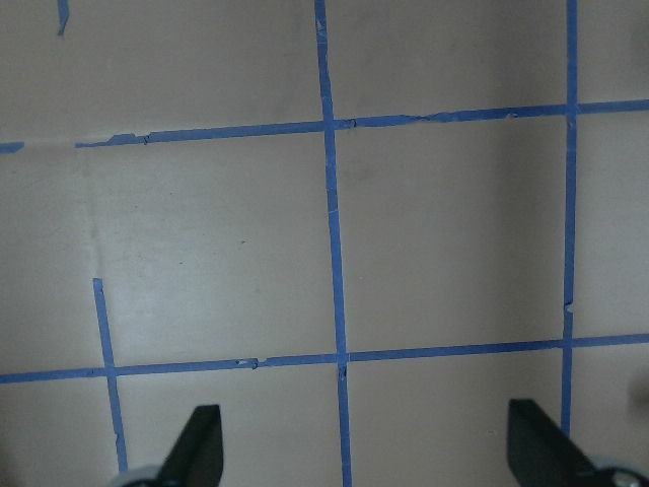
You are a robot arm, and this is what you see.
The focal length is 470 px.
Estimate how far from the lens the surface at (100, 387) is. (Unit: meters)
0.504 m or so.
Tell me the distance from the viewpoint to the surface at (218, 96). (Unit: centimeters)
45.7 cm.
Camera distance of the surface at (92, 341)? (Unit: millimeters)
Roughly 496 mm from the viewpoint.
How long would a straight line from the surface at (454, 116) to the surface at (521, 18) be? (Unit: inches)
4.3 in
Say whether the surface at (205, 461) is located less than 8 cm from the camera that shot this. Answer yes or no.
no
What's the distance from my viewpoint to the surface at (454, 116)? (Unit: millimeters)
460 mm or so.
